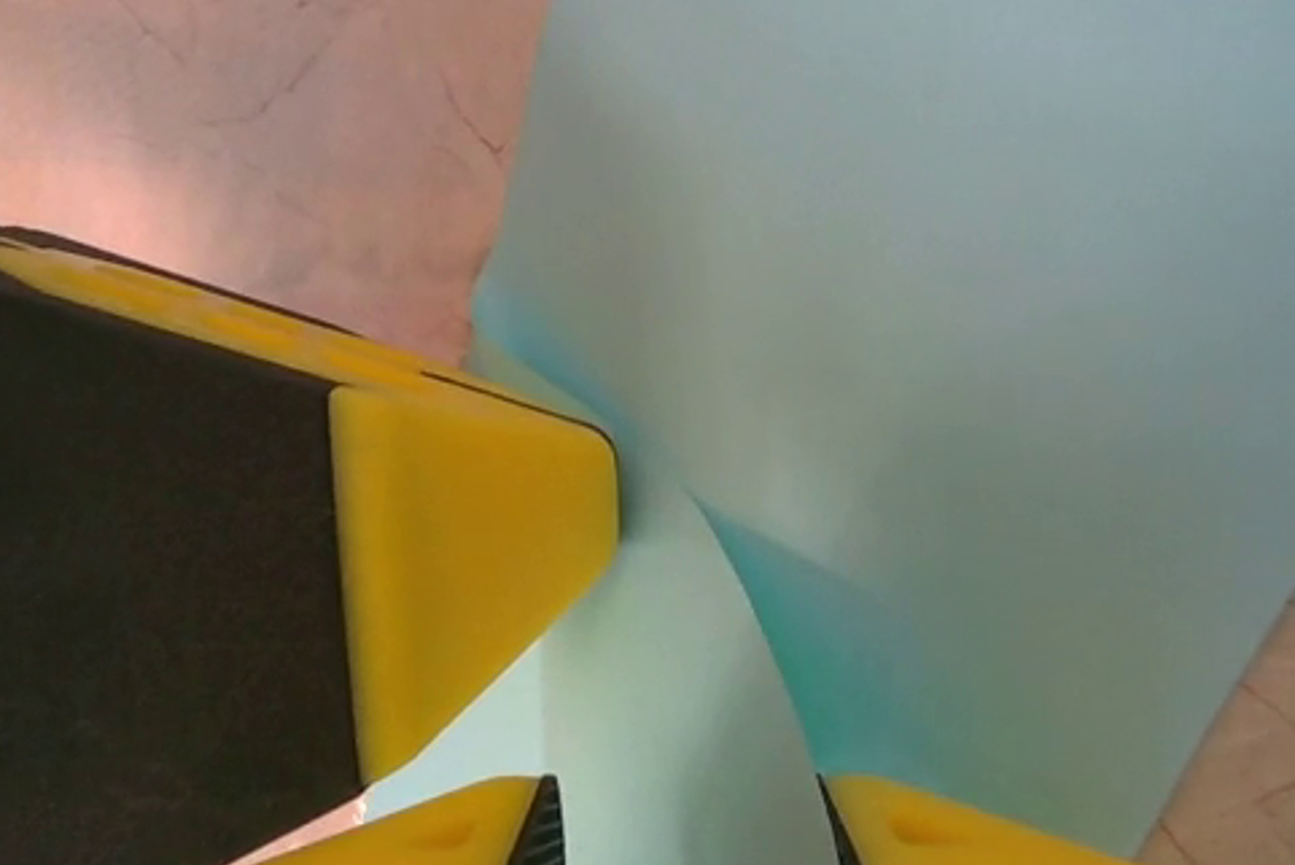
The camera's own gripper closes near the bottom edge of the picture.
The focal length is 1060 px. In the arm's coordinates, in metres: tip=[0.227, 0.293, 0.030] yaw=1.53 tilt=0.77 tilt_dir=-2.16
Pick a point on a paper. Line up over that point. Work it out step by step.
Paper: pixel (1027, 184)
Spot straight below the gripper: (786, 768)
Error right in the picture ≈ 0.022 m
Error up in the picture ≈ 0.056 m
Picture right, in the arm's axes = (cos(yaw), sin(yaw)) = (cos(1.53), sin(1.53)) = (0.041, 0.999)
Picture up, in the arm's axes = (-sin(yaw), cos(yaw)) = (-0.999, 0.041)
Move = error right × picture right + error up × picture up = 0.022 × (0.041, 0.999) + 0.056 × (-0.999, 0.041) = (-0.055, 0.024) m
New position = tip + move = (0.227, 0.293) + (-0.055, 0.024) = (0.172, 0.317) m
Distance to move = √((-0.055)² + 0.024²) = 0.060 m
Lined up before the move (within 0.02 m)? 0.060 ≥ 0.02, so no
